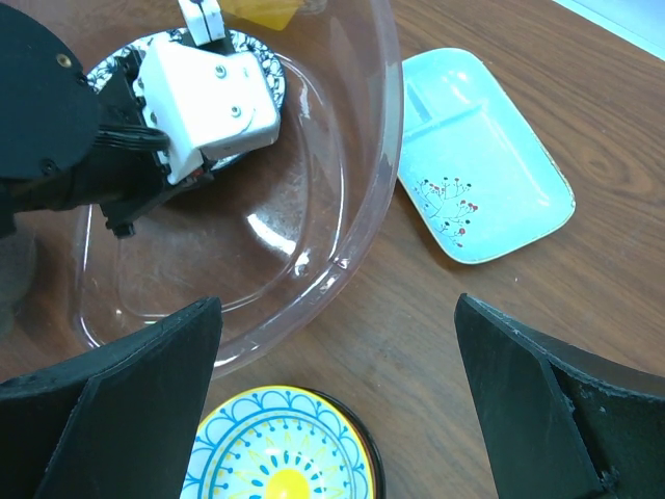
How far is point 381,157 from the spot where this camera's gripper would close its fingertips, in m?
0.110

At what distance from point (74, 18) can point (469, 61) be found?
18.10 inches

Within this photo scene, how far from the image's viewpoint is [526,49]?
442 millimetres

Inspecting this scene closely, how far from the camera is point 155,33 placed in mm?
468

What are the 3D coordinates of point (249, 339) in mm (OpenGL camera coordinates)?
(-45, -41, -201)

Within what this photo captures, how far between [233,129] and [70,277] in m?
0.288

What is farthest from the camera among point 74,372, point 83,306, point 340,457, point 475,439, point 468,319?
point 83,306

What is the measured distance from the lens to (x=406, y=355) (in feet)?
1.148

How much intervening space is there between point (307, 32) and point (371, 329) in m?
0.314

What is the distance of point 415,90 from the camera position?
1.355ft

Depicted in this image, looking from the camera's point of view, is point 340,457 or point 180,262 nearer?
point 340,457

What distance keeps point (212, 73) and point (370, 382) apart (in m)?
0.260

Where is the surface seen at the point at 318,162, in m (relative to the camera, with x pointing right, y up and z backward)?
(-0.022, 0.092, -0.406)

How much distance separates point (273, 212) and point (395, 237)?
0.118m

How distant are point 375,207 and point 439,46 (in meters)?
0.320

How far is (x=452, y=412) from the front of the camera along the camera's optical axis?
0.335 meters

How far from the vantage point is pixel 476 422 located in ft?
1.087

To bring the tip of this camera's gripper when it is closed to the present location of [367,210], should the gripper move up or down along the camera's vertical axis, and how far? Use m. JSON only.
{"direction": "up", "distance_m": 0.042}

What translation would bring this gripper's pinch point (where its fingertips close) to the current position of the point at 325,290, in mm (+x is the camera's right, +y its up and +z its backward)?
(-6, 0, -57)

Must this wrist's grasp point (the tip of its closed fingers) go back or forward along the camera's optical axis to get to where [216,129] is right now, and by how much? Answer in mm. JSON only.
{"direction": "forward", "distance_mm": 44}

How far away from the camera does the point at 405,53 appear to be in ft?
1.464

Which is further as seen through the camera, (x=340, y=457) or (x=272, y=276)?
(x=272, y=276)

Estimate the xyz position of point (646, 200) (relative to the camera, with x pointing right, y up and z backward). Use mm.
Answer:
(291, 53, -384)

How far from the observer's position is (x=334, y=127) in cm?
41.5

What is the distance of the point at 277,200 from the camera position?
1.299ft

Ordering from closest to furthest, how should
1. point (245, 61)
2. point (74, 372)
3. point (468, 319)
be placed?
point (74, 372) → point (468, 319) → point (245, 61)

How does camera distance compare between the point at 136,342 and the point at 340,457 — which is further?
the point at 340,457
